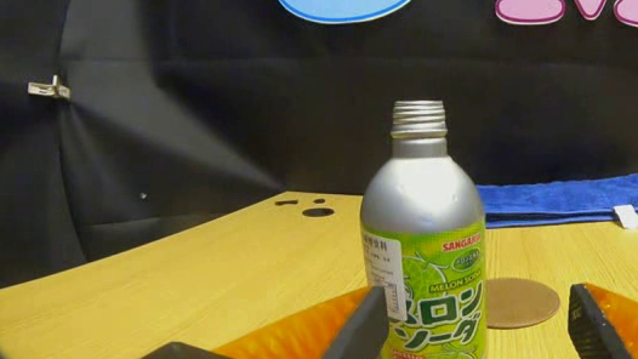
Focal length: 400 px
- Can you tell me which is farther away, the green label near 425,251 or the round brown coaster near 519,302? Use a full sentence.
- For the green label near 425,251 versus the round brown coaster near 519,302, the deeper object is the round brown coaster.
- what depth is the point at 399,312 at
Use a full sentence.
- Looking through the camera, the point at 399,312 is about 150 mm away.
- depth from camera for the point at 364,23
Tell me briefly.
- The point at 364,23 is at a depth of 490 mm.
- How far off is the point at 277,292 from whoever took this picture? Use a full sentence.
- Relative to the camera, the point at 277,292 sits at a depth of 332 mm.
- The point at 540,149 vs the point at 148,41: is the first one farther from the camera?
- No.
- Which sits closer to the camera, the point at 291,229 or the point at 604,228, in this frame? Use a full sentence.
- Of the point at 291,229 and the point at 604,228, the shallower in depth is the point at 604,228.
